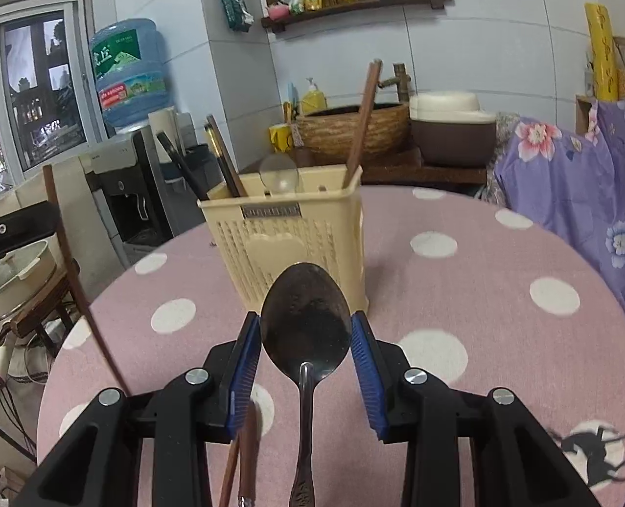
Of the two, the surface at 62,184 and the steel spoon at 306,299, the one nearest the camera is the steel spoon at 306,299.
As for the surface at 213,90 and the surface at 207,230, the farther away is the surface at 213,90.
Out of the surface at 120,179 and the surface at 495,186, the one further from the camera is the surface at 120,179.
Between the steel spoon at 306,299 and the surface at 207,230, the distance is 531 mm.
